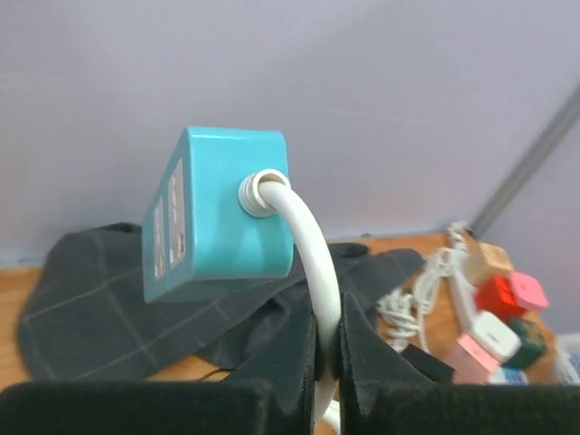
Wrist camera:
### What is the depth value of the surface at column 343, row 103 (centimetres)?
Roughly 63.2 cm

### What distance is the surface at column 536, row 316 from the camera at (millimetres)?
Roughly 858 mm

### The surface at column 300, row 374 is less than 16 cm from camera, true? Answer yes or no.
Yes

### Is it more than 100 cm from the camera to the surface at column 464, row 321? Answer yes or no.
No

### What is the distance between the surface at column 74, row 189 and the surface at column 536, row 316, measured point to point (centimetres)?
Roughly 80.5 cm

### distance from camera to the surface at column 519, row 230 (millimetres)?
Roughly 955 mm

